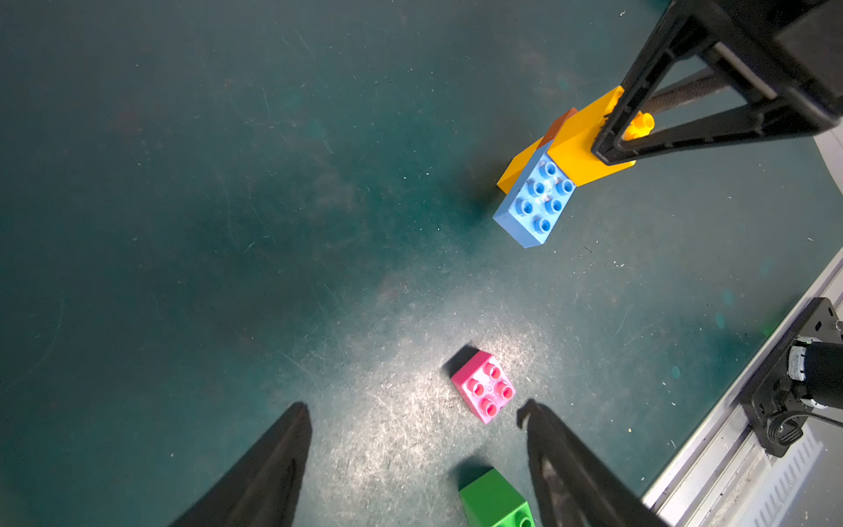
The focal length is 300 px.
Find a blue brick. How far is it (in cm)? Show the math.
Position in the image: (531, 209)
Opposite edges: (516, 181), (561, 210)
Apparent size = √((561 - 516)² + (210 - 181)²) = 54 px
Actual size ≈ 3.3 cm
Depth = focal length × actual size / apparent size = 300 × 3.3 / 54 = 18.3 cm
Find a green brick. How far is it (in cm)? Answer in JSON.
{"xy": [496, 506], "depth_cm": 18.5}
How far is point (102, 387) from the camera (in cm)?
15.7
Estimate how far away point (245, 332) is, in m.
0.18
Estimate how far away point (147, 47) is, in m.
0.18
